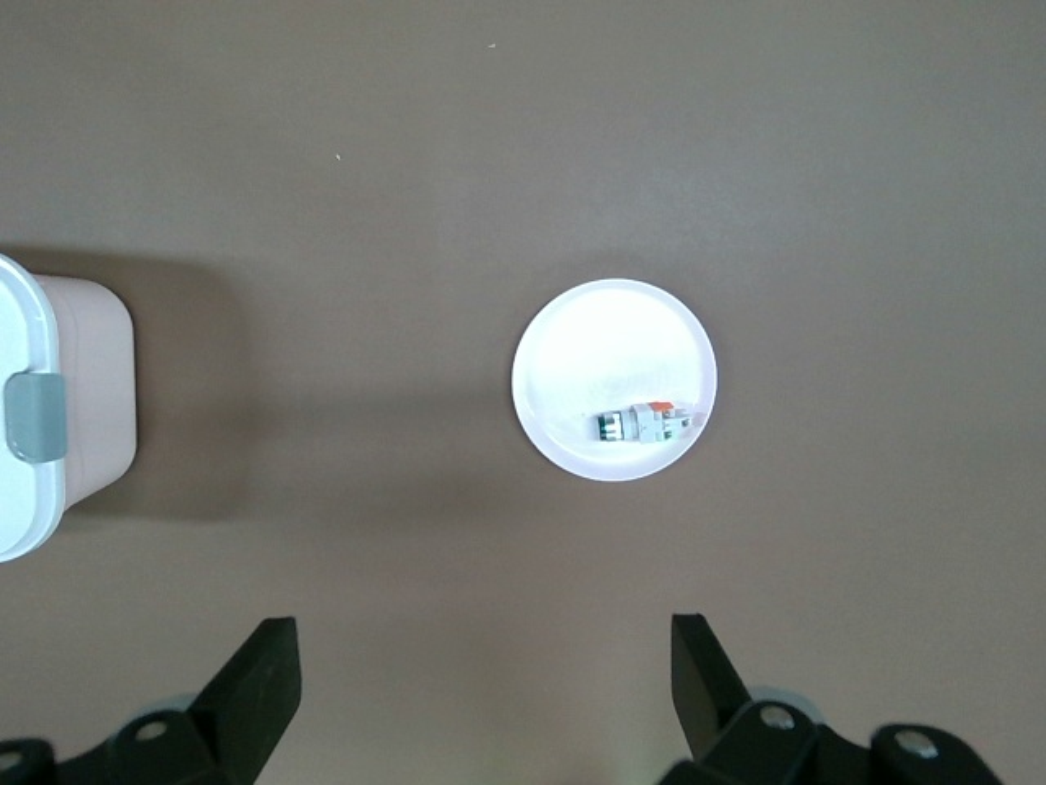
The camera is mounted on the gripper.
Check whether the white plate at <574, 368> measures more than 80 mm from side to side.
yes
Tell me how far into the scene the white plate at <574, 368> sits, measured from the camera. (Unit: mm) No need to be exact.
~588 mm
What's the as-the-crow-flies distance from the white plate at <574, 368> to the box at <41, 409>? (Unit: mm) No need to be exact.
~418 mm
